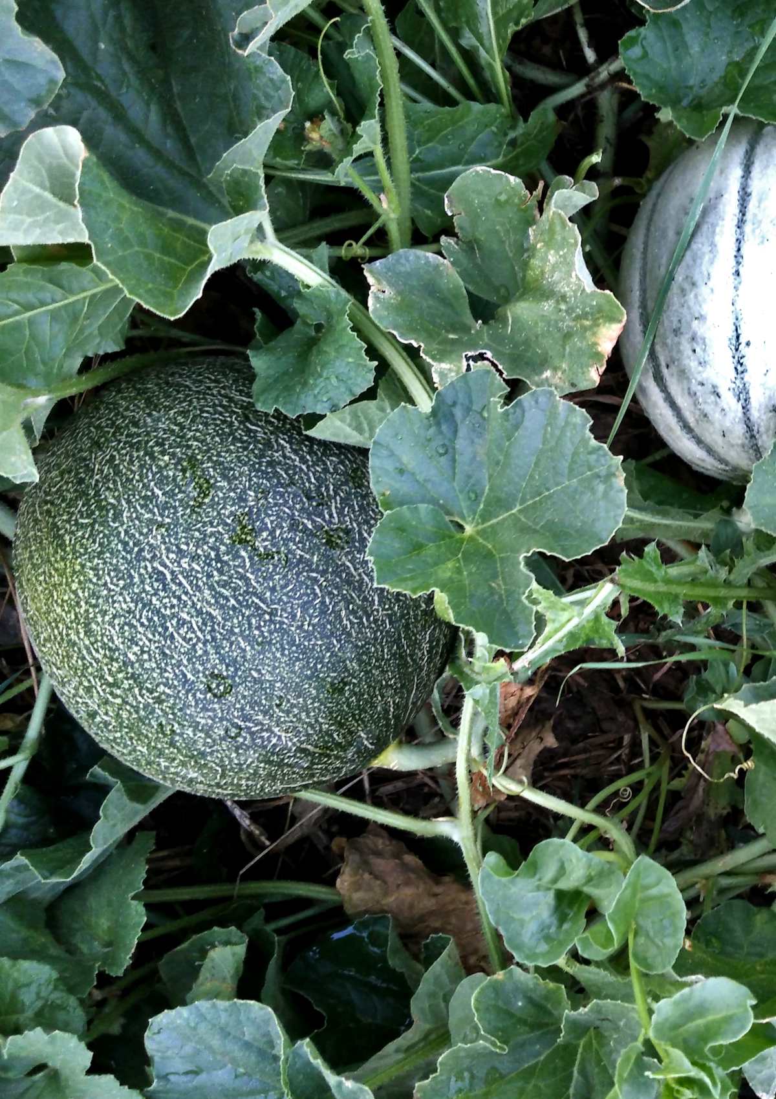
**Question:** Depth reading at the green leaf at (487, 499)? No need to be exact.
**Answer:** about 57 cm

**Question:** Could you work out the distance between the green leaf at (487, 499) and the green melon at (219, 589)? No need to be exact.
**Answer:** about 11 cm

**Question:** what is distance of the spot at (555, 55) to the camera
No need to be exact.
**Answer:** about 72 cm

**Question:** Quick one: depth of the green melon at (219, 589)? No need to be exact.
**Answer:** about 60 cm

